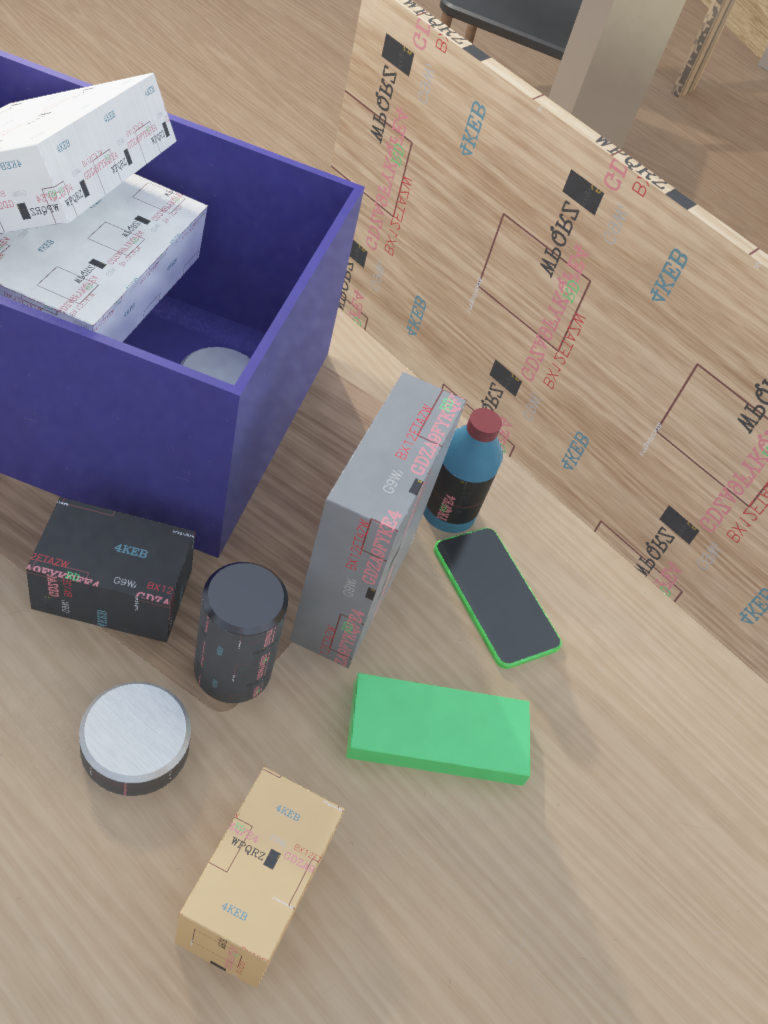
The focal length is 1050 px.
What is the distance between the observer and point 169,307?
113.9 centimetres

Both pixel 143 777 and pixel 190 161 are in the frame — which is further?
pixel 190 161

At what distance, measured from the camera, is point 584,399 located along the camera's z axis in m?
1.380

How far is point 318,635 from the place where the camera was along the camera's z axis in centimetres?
90.0

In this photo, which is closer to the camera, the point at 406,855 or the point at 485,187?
the point at 406,855

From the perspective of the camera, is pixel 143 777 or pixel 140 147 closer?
pixel 143 777

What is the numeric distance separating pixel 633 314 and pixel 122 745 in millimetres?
793

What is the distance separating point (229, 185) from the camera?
101.4 centimetres

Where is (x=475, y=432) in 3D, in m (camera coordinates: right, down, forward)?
(0.082, -0.071, 0.940)

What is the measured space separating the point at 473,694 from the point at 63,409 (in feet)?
1.387

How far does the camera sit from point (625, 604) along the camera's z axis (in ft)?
3.362

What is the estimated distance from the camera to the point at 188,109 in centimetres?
284.8

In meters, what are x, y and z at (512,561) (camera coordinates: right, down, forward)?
(0.125, 0.048, 1.018)

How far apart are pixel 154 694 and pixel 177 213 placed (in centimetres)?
46.0

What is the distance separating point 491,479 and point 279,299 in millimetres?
310

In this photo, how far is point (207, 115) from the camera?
284.9 cm

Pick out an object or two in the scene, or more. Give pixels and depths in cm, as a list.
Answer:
- can [134, 738]: 80.7 cm
- phone [497, 598]: 98.8 cm

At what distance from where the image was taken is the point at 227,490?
0.883 m
